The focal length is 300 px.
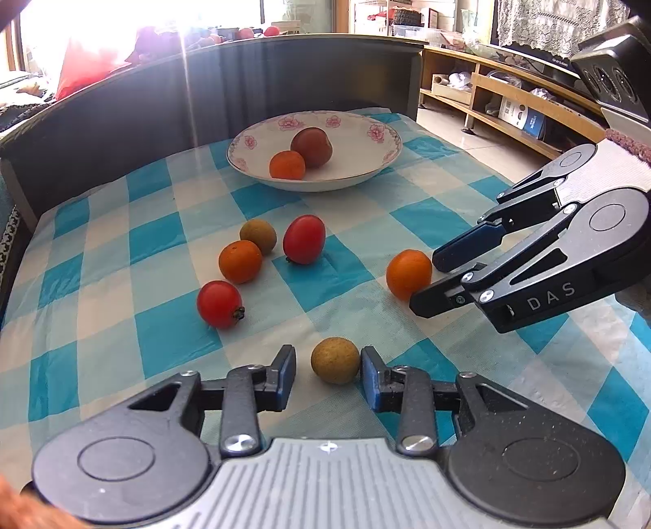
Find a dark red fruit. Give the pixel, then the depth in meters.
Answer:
(312, 141), 0.270 meters

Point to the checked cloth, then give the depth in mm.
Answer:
(121, 243), 233 mm

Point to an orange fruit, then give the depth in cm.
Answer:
(287,164), 25.7 cm

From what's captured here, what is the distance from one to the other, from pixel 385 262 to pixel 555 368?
143 mm

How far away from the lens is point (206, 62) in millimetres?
256

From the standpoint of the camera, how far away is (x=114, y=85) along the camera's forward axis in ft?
0.71

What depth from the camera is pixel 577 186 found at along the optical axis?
0.11 m

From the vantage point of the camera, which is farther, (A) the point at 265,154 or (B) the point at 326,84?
(B) the point at 326,84

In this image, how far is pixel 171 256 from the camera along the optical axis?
0.22m

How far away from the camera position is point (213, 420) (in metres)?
0.14

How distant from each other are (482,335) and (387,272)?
74mm

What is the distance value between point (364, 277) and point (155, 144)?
0.30 metres

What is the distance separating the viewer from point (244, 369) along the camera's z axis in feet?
0.34

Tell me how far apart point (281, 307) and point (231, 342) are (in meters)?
0.04

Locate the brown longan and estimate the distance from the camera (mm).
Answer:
[335, 359], 137 mm

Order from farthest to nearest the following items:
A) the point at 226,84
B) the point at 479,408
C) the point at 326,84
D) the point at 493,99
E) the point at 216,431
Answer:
the point at 493,99
the point at 326,84
the point at 226,84
the point at 216,431
the point at 479,408

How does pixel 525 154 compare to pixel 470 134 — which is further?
pixel 470 134

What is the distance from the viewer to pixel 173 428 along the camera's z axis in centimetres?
6.0

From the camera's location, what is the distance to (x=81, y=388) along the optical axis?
0.14 m

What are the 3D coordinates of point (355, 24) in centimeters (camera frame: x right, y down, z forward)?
(21.5, -195.3, 166.4)

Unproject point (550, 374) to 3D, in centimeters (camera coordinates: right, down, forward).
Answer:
(14.2, 5.9, 14.8)
